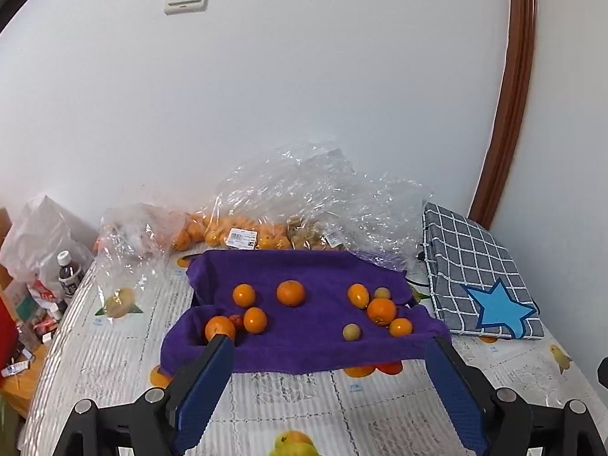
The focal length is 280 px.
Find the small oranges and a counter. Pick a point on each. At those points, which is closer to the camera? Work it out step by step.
Small oranges: at (291, 293), depth ≈ 40.6 cm
Counter: at (371, 424), depth ≈ 28.1 cm
Comparison: 28.1 < 40.6
Closer to the camera: counter
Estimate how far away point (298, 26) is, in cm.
40.1
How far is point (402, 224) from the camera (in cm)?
51.9
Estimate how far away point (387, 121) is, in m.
0.567
